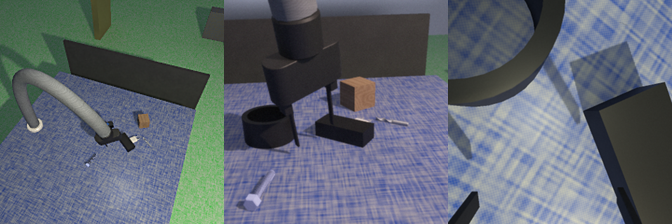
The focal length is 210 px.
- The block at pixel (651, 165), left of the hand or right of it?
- Right
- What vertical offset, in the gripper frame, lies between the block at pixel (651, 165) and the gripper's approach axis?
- Up by 1 cm
